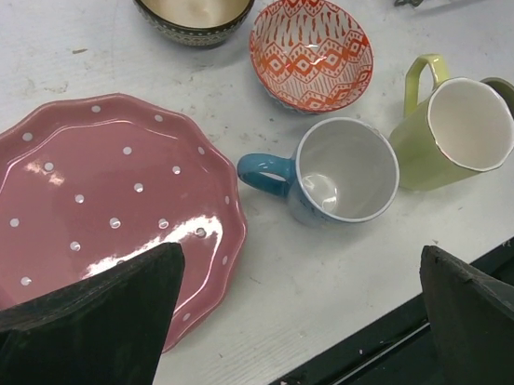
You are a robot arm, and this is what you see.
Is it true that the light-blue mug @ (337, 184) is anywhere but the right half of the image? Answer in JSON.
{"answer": "no"}
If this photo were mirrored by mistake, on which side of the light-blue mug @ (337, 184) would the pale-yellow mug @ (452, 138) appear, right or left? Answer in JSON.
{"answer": "left"}
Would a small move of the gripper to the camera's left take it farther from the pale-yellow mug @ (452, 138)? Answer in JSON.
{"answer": "yes"}
